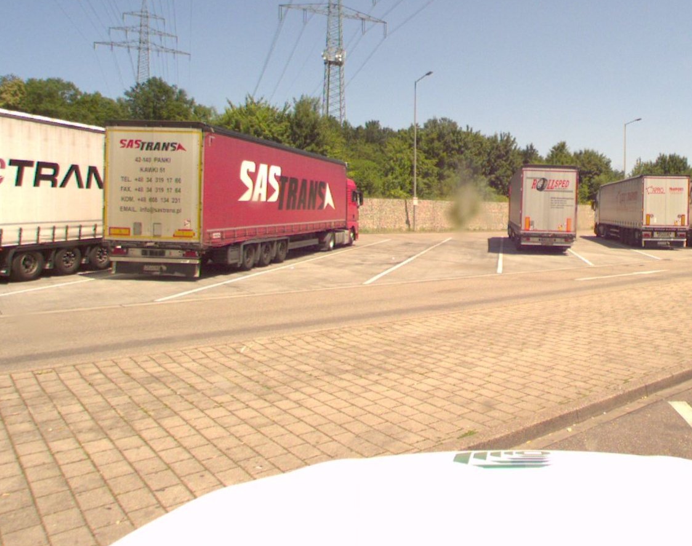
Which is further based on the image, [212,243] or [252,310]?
[212,243]

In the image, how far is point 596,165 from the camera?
2563 inches

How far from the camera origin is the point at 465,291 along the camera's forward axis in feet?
43.8

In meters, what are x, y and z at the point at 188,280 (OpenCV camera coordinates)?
(-3.84, 0.13, 17.25)

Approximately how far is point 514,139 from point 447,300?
5275cm

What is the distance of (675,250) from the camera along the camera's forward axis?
2850 centimetres

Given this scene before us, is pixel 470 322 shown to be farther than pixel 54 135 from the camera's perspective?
No

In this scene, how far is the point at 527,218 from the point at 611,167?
4988cm

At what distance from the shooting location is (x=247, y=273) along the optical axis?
61.5 feet

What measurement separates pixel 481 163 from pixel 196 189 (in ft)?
145

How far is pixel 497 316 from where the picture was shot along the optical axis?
28.4 ft

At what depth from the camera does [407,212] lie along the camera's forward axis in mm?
48685

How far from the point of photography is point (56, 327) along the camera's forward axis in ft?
34.3

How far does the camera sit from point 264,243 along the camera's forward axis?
20351 millimetres

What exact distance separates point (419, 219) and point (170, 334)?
41.4 meters

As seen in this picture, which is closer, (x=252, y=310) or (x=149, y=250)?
(x=252, y=310)

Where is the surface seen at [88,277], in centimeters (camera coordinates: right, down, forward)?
(-640, 4, 1797)

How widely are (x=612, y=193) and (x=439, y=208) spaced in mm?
16633

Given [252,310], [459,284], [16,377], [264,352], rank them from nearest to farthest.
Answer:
[16,377] → [264,352] → [252,310] → [459,284]

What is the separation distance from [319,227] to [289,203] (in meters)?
3.56

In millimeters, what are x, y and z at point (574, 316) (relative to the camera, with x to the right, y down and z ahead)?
(3386, 669, 8357)

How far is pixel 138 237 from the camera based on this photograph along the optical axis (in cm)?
1687

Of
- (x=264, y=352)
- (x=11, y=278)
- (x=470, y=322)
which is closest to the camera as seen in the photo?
(x=264, y=352)
